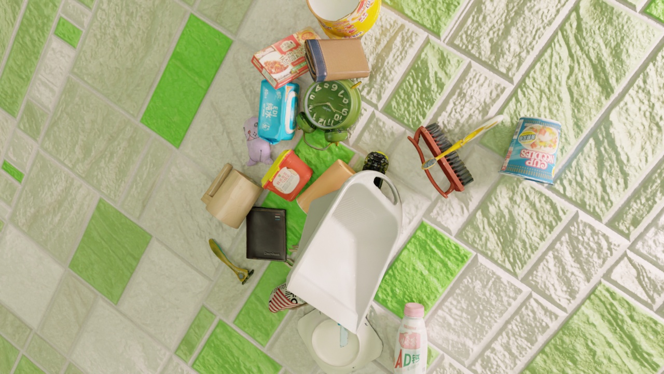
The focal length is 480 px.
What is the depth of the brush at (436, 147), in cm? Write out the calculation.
Edge pixels: (420, 126), (460, 191)
Real size across the view ≈ 14.8 cm
Apparent size = √((460 - 420)² + (191 - 126)²) = 76 px
Distance from the camera = focal length · real size / apparent size = 480 · 14.8 / 76 = 93.5 cm
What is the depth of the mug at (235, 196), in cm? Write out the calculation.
Edge pixels: (246, 175), (216, 218)
Real size across the view ≈ 11.4 cm
Apparent size = √((246 - 216)² + (218 - 175)²) = 52 px
Distance from the camera = focal length · real size / apparent size = 480 · 11.4 / 52 = 105.2 cm
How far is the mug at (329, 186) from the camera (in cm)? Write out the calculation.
Edge pixels: (301, 209), (347, 164)
Real size across the view ≈ 13.3 cm
Apparent size = √((347 - 301)² + (209 - 164)²) = 64 px
Distance from the camera = focal length · real size / apparent size = 480 · 13.3 / 64 = 99.8 cm
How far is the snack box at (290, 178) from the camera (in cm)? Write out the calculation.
Edge pixels: (293, 150), (264, 188)
Real size across the view ≈ 10.1 cm
Apparent size = √((293 - 264)² + (188 - 150)²) = 48 px
Distance from the camera = focal length · real size / apparent size = 480 · 10.1 / 48 = 101.0 cm
